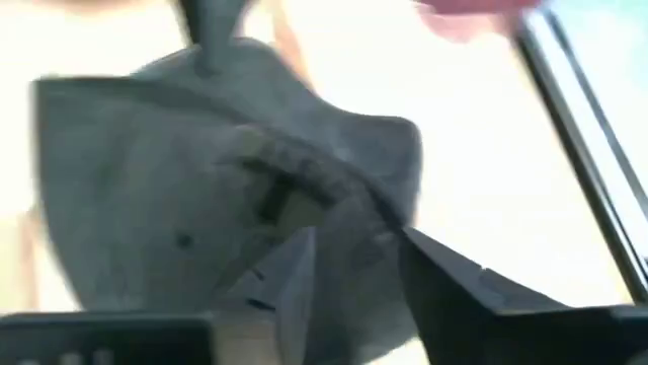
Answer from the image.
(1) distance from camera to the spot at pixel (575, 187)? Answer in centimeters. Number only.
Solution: 42.5
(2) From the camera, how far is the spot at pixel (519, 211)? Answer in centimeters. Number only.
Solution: 40.1
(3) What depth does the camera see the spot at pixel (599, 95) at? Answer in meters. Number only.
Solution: 0.474
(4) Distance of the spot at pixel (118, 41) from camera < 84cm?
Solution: yes
